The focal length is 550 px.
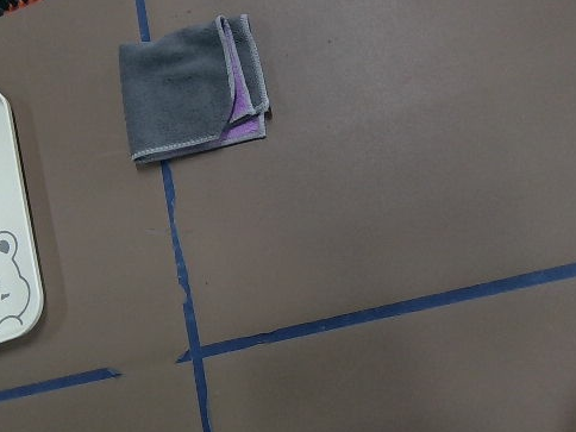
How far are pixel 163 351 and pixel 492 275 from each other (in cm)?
28.0

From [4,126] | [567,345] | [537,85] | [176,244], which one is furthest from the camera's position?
[4,126]

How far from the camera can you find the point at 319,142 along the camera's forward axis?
18.99 inches

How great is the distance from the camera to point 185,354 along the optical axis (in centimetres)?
47.3

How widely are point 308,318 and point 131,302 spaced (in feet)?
0.539

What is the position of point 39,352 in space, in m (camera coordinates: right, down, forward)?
(-0.233, 0.129, 0.505)

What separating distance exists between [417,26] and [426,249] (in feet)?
0.634

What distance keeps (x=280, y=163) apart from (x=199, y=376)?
198 mm

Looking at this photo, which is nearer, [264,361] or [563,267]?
[563,267]

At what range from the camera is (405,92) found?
1.554 feet

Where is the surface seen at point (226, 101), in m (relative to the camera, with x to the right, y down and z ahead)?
(-0.055, -0.103, 0.496)

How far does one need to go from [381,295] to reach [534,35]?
0.245 metres

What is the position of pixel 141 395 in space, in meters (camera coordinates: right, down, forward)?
(-0.129, 0.158, 0.475)

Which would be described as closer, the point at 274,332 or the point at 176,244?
the point at 274,332

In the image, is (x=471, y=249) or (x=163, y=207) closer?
(x=471, y=249)

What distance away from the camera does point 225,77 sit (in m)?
0.499

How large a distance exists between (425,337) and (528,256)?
0.325 feet

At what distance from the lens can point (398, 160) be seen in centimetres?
46.4

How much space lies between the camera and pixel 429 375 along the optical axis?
1.396 feet

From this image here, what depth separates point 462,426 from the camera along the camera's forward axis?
1.356 ft

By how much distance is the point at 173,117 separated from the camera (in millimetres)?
507

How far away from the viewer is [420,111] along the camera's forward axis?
467mm

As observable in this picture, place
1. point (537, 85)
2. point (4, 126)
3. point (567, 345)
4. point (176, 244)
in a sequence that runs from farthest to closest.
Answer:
point (4, 126), point (176, 244), point (537, 85), point (567, 345)
